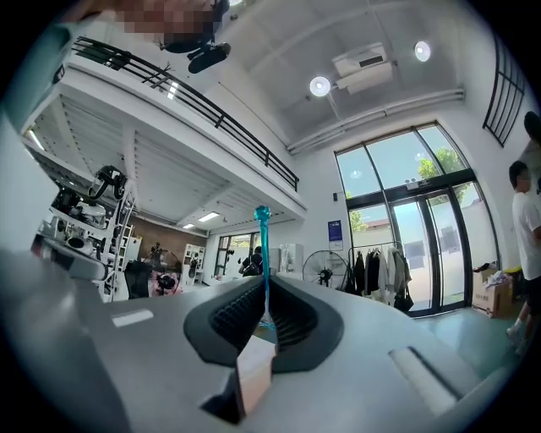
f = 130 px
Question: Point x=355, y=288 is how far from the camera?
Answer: About 183.1 cm

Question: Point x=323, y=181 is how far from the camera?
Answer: About 324.9 cm

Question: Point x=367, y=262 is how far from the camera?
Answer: About 182.3 cm

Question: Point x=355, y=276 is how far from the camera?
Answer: About 188.1 cm

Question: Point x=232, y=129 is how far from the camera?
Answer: About 213.4 cm

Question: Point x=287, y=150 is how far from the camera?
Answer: About 400.1 cm

